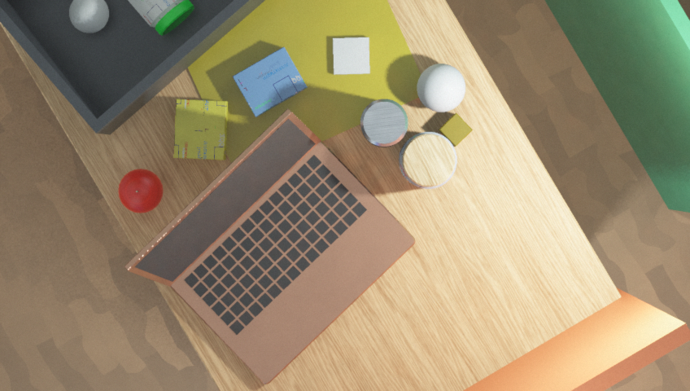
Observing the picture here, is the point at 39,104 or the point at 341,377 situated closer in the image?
the point at 341,377

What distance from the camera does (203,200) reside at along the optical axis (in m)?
2.139

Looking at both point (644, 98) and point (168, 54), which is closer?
point (168, 54)

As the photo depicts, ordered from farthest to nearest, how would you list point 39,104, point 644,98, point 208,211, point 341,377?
point 39,104 → point 644,98 → point 341,377 → point 208,211

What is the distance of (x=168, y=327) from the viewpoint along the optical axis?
10.240 ft

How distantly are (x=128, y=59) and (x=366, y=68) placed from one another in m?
0.348

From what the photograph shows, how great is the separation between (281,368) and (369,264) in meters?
0.198

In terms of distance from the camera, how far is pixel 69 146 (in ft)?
10.226

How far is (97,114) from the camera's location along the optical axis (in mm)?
2242

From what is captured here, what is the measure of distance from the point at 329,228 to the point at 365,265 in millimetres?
75

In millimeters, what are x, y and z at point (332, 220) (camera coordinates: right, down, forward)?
(-18, 36, 2307)

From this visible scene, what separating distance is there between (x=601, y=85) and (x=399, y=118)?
93.1 cm

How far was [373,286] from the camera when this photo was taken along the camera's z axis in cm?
232.4

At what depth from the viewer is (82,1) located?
2265mm

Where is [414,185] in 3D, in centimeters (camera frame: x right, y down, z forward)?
(9.8, -1.4, 223.0)

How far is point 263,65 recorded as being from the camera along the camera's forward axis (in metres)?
2.291

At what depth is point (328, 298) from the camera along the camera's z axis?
2311 millimetres
